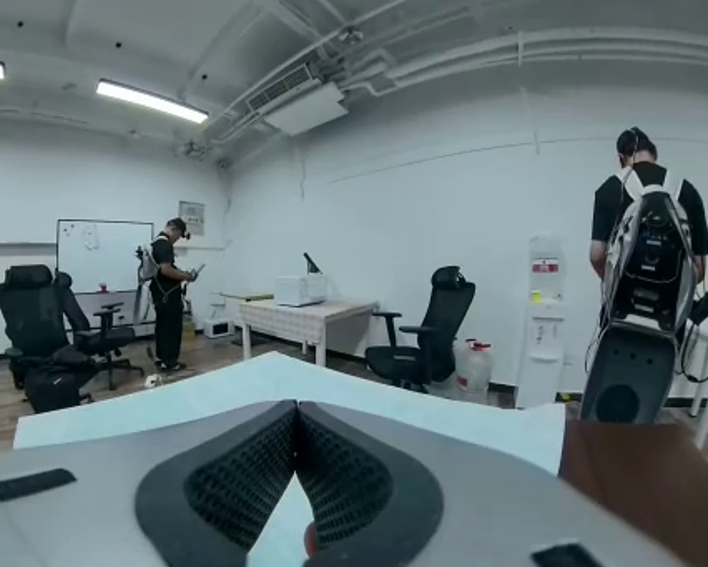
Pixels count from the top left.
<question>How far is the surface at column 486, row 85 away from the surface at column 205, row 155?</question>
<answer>Roughly 4.05 metres in a straight line.</answer>
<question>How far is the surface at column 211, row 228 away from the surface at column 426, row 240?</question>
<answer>Roughly 3.44 metres in a straight line.</answer>
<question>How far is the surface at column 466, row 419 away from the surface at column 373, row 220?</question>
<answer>Roughly 2.39 metres in a straight line.</answer>
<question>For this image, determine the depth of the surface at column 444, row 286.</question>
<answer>1.92 metres, roughly.</answer>
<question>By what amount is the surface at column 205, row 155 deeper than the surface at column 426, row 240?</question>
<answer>It's 1.01 metres farther away.</answer>
